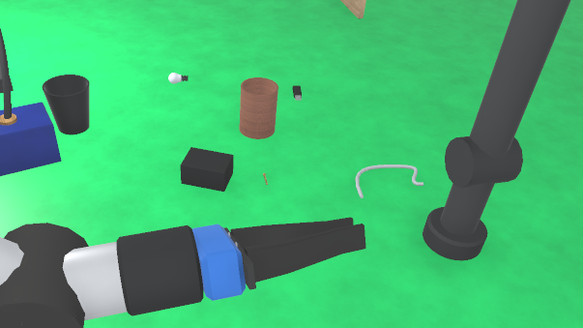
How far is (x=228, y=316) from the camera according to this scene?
66.7cm

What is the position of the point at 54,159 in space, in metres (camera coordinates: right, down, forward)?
(-0.391, -0.008, 0.875)

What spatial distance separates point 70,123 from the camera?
932 millimetres

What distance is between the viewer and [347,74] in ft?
4.02

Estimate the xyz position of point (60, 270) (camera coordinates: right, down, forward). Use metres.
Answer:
(-0.187, 0.086, 0.425)

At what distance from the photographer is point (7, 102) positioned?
83.0 centimetres

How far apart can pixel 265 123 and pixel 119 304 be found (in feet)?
1.89

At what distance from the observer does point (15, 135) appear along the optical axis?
0.82 meters

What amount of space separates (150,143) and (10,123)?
227 millimetres

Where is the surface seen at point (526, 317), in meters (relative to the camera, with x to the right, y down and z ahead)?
(0.301, 0.198, 0.713)

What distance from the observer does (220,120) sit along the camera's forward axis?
1.03 meters

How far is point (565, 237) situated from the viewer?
84.7 cm

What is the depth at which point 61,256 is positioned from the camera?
0.44 m

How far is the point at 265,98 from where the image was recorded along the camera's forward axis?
0.94m
